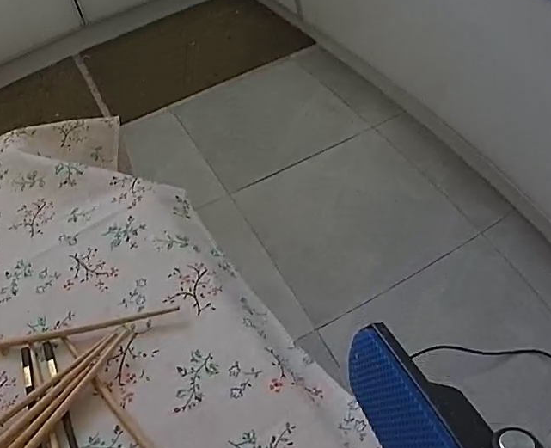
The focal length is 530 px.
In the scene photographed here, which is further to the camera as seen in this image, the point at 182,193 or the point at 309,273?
the point at 309,273

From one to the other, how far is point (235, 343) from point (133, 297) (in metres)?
0.105

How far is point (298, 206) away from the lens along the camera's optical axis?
0.859m

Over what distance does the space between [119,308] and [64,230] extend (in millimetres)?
125

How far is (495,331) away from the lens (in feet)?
2.202

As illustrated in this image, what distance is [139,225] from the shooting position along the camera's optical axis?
50.7 centimetres

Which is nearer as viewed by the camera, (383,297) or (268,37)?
(383,297)

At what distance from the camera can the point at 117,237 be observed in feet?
1.638

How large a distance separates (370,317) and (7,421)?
19.02 inches

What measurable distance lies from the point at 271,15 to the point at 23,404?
114.1cm

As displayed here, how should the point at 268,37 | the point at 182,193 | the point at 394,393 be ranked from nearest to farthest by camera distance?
the point at 394,393
the point at 182,193
the point at 268,37

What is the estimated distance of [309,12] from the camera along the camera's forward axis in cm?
104.2

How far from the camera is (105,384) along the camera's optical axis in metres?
0.393

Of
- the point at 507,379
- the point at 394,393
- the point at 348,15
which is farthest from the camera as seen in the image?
the point at 348,15

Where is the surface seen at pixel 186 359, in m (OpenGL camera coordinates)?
(-0.068, -0.107, -0.407)

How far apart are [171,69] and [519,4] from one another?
0.842 metres

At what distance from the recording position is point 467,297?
0.711 meters

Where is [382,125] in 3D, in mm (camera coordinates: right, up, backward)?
(203, 178, -965)

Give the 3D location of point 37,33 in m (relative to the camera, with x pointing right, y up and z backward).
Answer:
(-0.583, 0.484, -1.173)

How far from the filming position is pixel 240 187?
0.904 m

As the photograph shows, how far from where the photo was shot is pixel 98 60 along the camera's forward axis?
1253 mm

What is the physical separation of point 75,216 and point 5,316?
5.24 inches

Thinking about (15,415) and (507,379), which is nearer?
(15,415)
